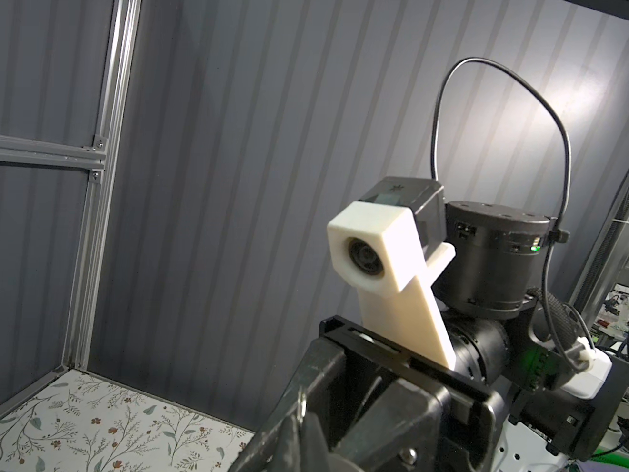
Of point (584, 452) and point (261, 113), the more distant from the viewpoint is point (261, 113).
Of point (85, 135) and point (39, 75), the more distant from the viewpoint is point (85, 135).
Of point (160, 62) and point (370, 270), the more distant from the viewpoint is point (160, 62).
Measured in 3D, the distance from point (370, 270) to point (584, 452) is 15.7 inches.
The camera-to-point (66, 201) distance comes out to 23.9 inches.
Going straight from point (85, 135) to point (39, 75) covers 5.2 inches.
